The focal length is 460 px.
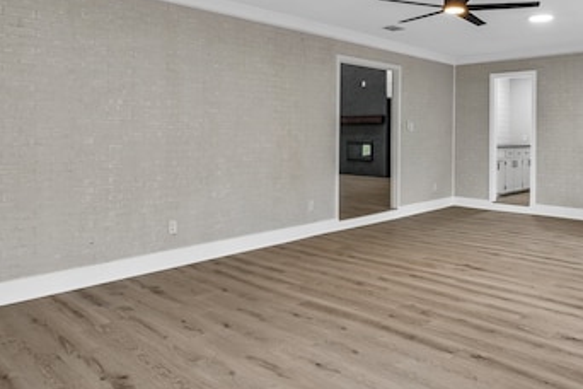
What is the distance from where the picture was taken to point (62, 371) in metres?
2.82

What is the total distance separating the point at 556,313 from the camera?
3060 millimetres

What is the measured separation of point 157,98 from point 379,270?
2581mm

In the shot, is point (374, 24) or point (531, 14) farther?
point (374, 24)

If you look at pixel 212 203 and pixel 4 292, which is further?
pixel 212 203

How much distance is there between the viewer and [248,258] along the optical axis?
495 centimetres

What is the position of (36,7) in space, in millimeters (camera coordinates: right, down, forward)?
(-1911, -1465, 3836)

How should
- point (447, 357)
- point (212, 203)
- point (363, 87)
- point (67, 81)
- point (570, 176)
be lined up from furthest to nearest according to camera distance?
point (363, 87) > point (570, 176) > point (212, 203) > point (67, 81) > point (447, 357)

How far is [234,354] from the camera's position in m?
2.85

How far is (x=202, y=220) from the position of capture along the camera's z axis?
493 centimetres

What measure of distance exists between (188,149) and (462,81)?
505 centimetres

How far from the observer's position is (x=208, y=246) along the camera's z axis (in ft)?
16.3

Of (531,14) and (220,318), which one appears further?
(531,14)

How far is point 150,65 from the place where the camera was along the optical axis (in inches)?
174

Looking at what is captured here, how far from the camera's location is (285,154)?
5500mm

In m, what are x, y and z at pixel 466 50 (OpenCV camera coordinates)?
(2.78, -2.29, 6.77)

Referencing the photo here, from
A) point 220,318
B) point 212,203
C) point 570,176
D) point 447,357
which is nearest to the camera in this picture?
point 447,357

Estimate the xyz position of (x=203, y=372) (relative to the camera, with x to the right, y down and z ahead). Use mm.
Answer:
(-411, 887, 2667)

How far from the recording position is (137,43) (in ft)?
14.2

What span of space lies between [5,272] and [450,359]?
10.6 ft

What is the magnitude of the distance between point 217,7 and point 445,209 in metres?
4.88

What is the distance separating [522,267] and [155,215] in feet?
11.3

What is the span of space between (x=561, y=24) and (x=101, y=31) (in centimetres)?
488
